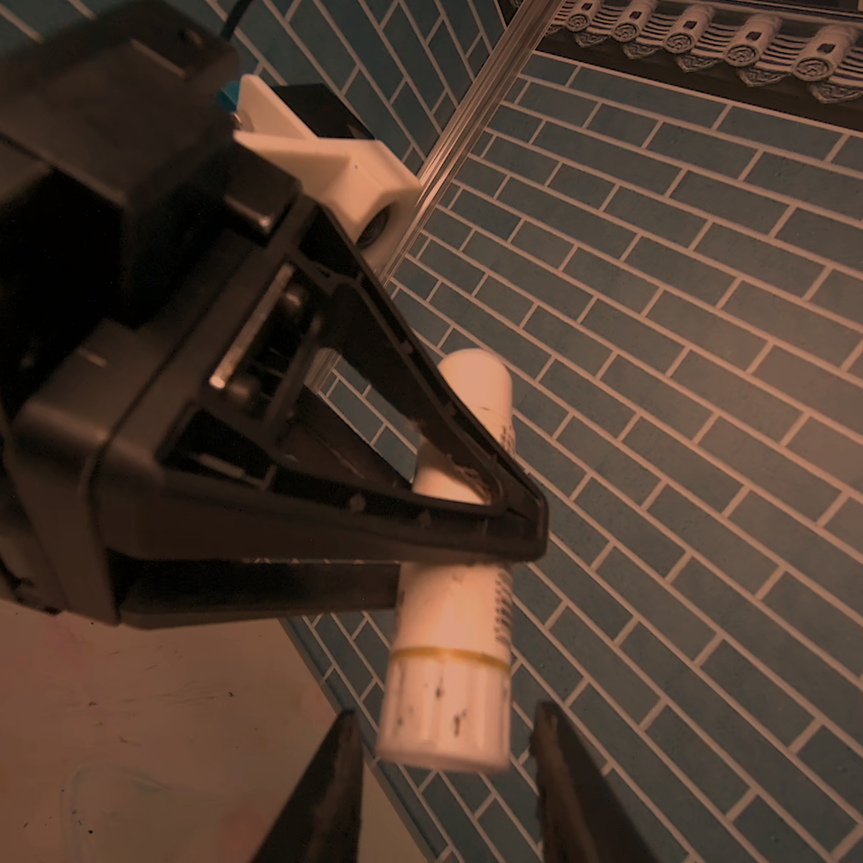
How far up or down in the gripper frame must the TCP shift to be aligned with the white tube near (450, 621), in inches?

0.8 in up

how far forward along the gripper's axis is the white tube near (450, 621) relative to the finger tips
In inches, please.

0.3 in

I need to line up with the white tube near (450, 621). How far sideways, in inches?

0.1 in right

